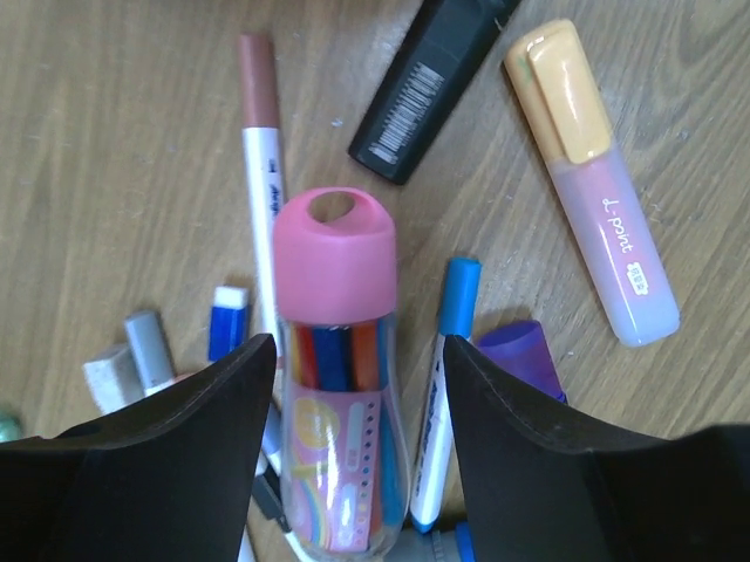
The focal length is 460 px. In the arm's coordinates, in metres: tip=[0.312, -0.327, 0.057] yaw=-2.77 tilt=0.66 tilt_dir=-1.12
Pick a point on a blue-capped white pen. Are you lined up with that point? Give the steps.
Blue-capped white pen: pixel (458, 300)
Going straight down, the gripper lands at: (358, 344)
Gap right in the picture ≈ 0.035 m
Gap up in the picture ≈ 0.008 m
Picture right, in the arm's axes = (cos(yaw), sin(yaw)) = (cos(-2.77), sin(-2.77)) = (-0.932, -0.363)
Picture up, in the arm's axes = (-sin(yaw), cos(yaw)) = (0.363, -0.932)
Move = gap right × picture right + gap up × picture up = 0.035 × (-0.932, -0.363) + 0.008 × (0.363, -0.932) = (-0.030, -0.020) m
Target = tip + move = (0.312, -0.327) + (-0.030, -0.020) = (0.282, -0.347) m
Distance to move = √((-0.030)² + (-0.020)²) = 0.036 m
Lined up (within 0.02 m)? 0.036 ≥ 0.02, so no
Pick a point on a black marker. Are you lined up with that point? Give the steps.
Black marker: pixel (428, 88)
Going straight down, the gripper lands at: (358, 344)
Gap right in the picture ≈ 0.022 m
Gap up in the picture ≈ 0.082 m
Picture right, in the arm's axes = (cos(yaw), sin(yaw)) = (cos(-2.77), sin(-2.77)) = (-0.932, -0.363)
Picture up, in the arm's axes = (-sin(yaw), cos(yaw)) = (0.363, -0.932)
Move = gap right × picture right + gap up × picture up = 0.022 × (-0.932, -0.363) + 0.082 × (0.363, -0.932) = (0.009, -0.084) m
Target = tip + move = (0.312, -0.327) + (0.009, -0.084) = (0.321, -0.411) m
Distance to move = √(0.009² + (-0.084)²) = 0.084 m
Lined up (within 0.02 m)? 0.084 ≥ 0.02, so no
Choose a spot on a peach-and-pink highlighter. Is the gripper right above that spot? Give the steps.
Peach-and-pink highlighter: pixel (591, 177)
Going straight down, the gripper lands at: (358, 344)
Gap right in the picture ≈ 0.077 m
Gap up in the picture ≈ 0.053 m
Picture right, in the arm's axes = (cos(yaw), sin(yaw)) = (cos(-2.77), sin(-2.77)) = (-0.932, -0.363)
Picture up, in the arm's axes = (-sin(yaw), cos(yaw)) = (0.363, -0.932)
Move = gap right × picture right + gap up × picture up = 0.077 × (-0.932, -0.363) + 0.053 × (0.363, -0.932) = (-0.053, -0.077) m
Target = tip + move = (0.312, -0.327) + (-0.053, -0.077) = (0.259, -0.404) m
Distance to move = √((-0.053)² + (-0.077)²) = 0.093 m
Lined up (within 0.02 m)? 0.093 ≥ 0.02, so no
